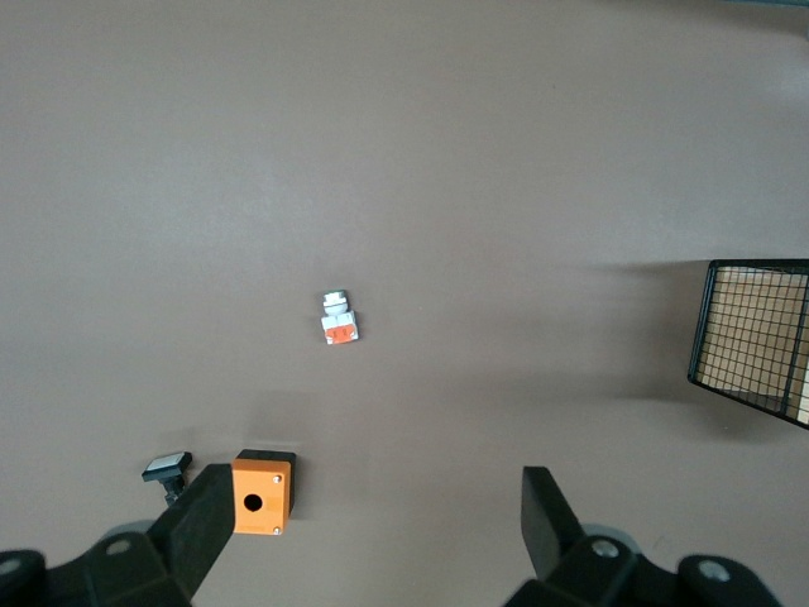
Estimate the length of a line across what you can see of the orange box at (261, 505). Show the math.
Actual size ≈ 9.5 cm
Opposite edges: (260, 534), (264, 452)
Apparent size = sqrt((264 - 260)^2 + (534 - 452)^2) = 82 px
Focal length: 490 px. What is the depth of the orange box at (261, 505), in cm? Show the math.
Distance = focal length * actual size / apparent size = 490 * 9.5 / 82 = 56.8 cm
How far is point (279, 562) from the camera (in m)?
0.642
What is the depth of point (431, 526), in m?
0.640
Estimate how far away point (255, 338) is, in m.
0.611
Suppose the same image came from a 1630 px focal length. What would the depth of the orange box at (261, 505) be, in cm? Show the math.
Distance = focal length * actual size / apparent size = 1630 * 9.5 / 82 = 188.8 cm
